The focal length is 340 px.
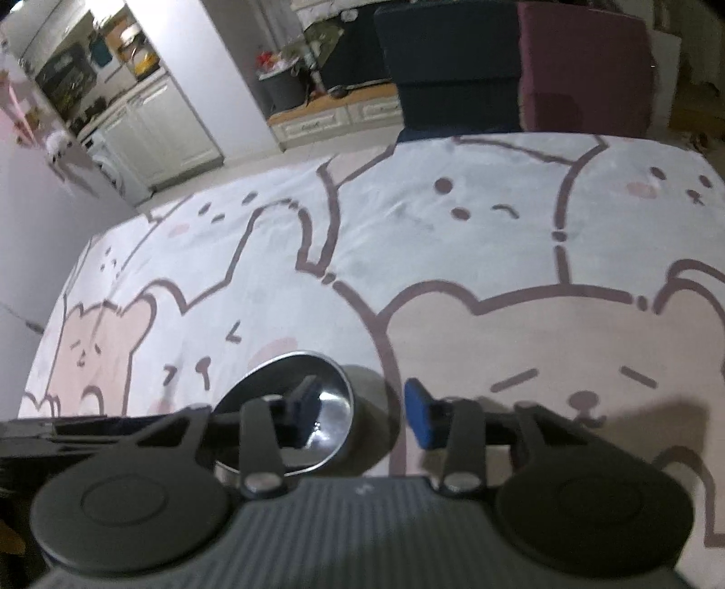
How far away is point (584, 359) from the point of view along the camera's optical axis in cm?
19.9

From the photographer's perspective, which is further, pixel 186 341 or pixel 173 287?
pixel 173 287

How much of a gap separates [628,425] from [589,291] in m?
0.11

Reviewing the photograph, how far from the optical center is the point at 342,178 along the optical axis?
14.70 inches

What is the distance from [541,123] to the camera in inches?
51.19

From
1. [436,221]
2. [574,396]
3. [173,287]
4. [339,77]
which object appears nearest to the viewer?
[574,396]

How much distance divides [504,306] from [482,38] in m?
0.81

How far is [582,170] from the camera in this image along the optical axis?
28.3cm

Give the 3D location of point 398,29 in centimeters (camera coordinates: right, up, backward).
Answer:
(9.0, 71.9, -64.8)

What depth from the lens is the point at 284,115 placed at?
5.750 feet

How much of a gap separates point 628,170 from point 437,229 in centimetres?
24.5

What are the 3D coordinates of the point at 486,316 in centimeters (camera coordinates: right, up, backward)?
(9.2, -0.7, -23.9)

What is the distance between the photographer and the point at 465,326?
24.1 centimetres

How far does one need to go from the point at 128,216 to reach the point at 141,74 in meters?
1.35

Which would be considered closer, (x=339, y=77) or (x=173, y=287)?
(x=173, y=287)

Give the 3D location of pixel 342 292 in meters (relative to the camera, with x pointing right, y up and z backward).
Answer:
(-0.018, 0.013, -0.289)

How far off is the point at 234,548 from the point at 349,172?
0.39m

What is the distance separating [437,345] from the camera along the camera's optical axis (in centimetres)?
23.9

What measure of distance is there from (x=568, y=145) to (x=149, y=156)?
8.905ft

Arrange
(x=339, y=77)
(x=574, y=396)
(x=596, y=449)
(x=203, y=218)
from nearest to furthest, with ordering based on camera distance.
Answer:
(x=596, y=449), (x=574, y=396), (x=203, y=218), (x=339, y=77)

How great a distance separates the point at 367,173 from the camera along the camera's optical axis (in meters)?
0.37

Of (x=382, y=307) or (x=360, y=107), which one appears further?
(x=360, y=107)

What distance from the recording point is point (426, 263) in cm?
27.9
